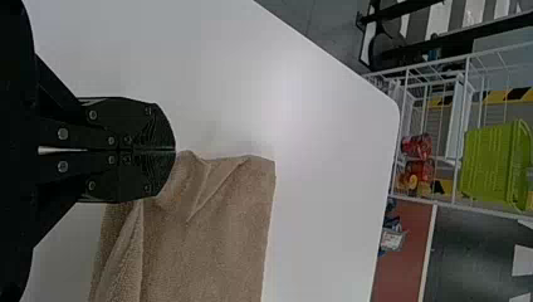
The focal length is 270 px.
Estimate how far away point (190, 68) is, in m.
0.292
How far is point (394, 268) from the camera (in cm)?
221.2
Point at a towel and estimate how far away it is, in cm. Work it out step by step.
Position in the image: (182, 248)
Edges: (102, 223), (267, 236)
Span in the image = √((267 − 102)² + (236 − 223)²) = 166 px
Real span ≈ 18.2 cm
Depth = focal length × real span ÷ span in the image = 270 × 18.2 ÷ 166 = 29.6 cm
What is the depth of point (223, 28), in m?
0.312
